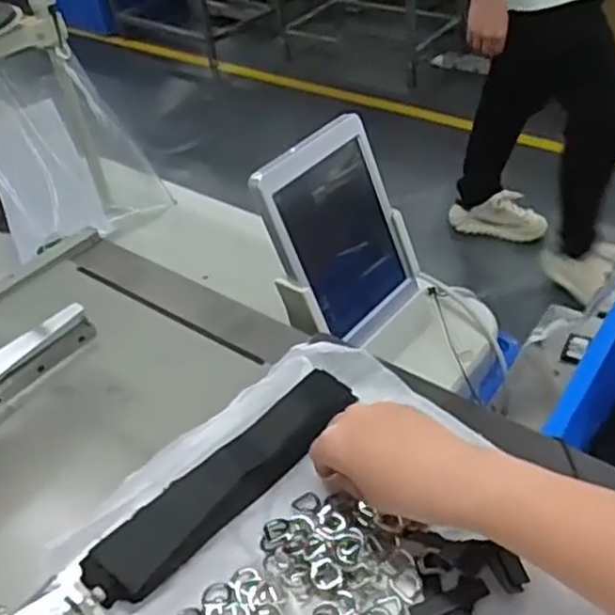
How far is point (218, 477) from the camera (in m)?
0.493
